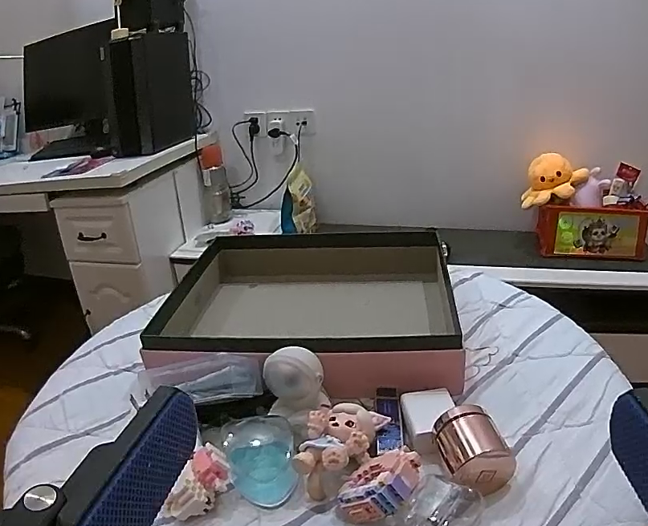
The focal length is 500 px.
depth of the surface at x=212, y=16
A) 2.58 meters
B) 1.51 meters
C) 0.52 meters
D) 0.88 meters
B
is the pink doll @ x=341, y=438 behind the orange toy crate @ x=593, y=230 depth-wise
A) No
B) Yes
A
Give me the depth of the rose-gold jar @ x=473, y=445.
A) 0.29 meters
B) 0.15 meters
A
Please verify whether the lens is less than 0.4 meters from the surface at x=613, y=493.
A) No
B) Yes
B
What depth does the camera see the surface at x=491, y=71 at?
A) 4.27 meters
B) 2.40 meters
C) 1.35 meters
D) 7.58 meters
C
